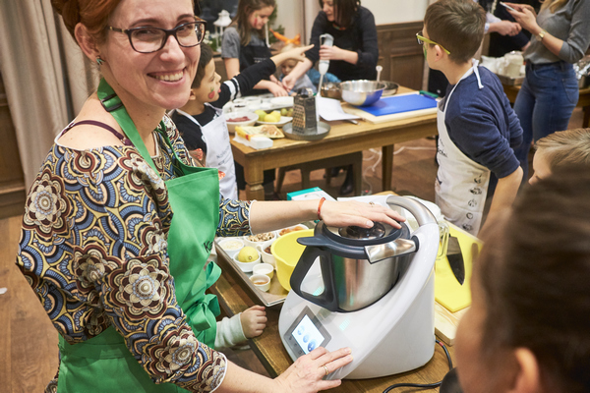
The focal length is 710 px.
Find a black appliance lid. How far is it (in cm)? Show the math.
Pixel: (366, 234)
Endpoints: (324, 234), (409, 233)
Span in the image = √((409 - 324)² + (234 - 233)²) = 85 px
Real span ≈ 15.8 cm
Depth = focal length × real span / span in the image = 710 × 15.8 / 85 = 132.0 cm
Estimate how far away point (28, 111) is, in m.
3.385
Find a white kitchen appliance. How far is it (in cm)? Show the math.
Pixel: (359, 315)
Endpoints: (294, 359), (436, 221)
Span in the image = √((436 - 294)² + (359 - 221)²) = 198 px
Real span ≈ 36.5 cm
Depth = focal length × real span / span in the image = 710 × 36.5 / 198 = 130.9 cm
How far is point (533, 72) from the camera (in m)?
2.928
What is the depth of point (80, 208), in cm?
114.3
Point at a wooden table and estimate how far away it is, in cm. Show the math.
Pixel: (333, 146)
Endpoints: (243, 166), (436, 125)
Span in the image = √((436 - 243)² + (166 - 125)²) = 197 px
Real span ≈ 73.7 cm
Depth = focal length × real span / span in the image = 710 × 73.7 / 197 = 265.6 cm
